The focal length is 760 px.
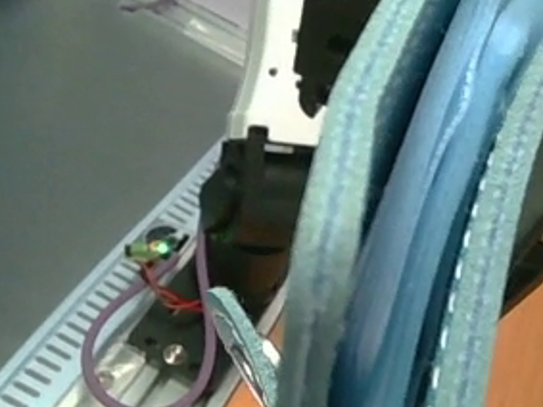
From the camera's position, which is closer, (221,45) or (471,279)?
(471,279)

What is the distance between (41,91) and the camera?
2.206 feet

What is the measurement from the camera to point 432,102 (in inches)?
2.71

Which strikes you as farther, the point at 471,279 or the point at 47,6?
the point at 47,6

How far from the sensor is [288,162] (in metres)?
0.466

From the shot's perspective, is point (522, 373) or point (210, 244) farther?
point (522, 373)

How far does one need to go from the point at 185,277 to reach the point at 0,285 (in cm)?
12.5

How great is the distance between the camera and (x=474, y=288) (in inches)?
2.41

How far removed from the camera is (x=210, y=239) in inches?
20.12

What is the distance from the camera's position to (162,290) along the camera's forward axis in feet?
1.765

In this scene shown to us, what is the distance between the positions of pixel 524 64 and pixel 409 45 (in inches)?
0.57

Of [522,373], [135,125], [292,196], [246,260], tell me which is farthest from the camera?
[135,125]

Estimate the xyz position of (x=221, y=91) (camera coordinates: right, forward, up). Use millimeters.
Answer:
(-47, 741, 108)

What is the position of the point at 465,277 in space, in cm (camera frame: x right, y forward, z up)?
(1.6, 6.1, -0.6)

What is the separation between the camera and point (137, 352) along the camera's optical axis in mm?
514

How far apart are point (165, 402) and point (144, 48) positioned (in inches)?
15.08

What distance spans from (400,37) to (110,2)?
0.767 m

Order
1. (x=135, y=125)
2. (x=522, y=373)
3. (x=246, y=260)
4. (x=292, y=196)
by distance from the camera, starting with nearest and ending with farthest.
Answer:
(x=292, y=196), (x=246, y=260), (x=522, y=373), (x=135, y=125)

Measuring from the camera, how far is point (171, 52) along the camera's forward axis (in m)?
0.763

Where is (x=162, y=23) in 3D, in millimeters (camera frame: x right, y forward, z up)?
(-111, 791, 184)

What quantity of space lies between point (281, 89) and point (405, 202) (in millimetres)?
406

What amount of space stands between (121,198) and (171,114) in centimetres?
12.0

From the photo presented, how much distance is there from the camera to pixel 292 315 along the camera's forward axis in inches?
2.36
